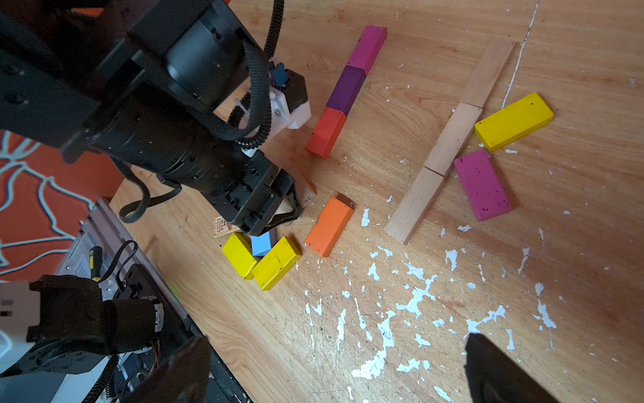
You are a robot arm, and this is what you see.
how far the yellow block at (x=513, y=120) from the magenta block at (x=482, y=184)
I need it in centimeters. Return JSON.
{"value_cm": 6.8}

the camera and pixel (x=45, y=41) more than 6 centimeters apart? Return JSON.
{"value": true}

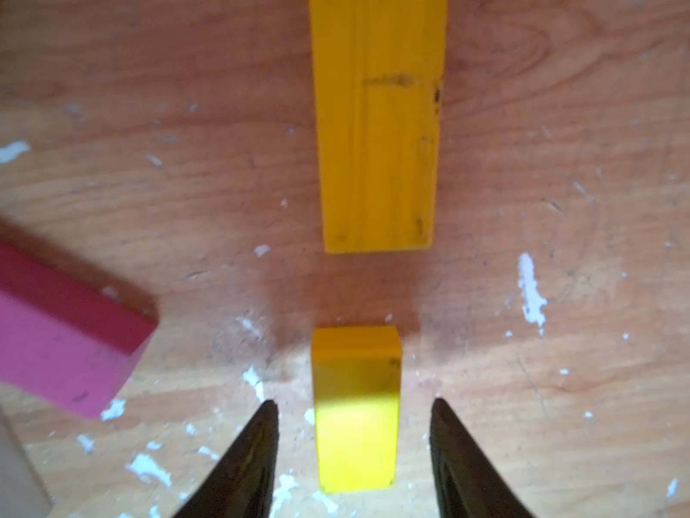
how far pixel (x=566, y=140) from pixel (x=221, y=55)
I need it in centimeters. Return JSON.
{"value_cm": 9.7}

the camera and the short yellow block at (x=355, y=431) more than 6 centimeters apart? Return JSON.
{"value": true}

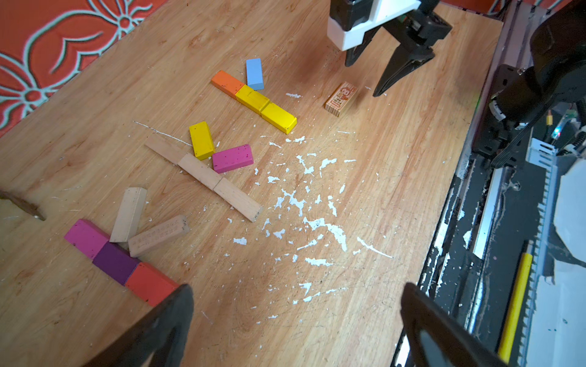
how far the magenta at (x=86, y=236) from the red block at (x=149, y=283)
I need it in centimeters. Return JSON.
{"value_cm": 11.9}

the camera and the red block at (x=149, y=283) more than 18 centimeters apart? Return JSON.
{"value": true}

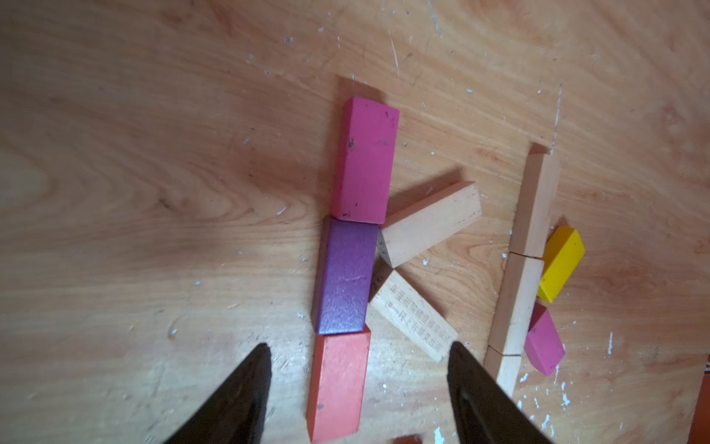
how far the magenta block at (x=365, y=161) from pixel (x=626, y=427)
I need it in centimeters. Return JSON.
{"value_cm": 52.1}

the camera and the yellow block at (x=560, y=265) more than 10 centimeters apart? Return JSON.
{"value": true}

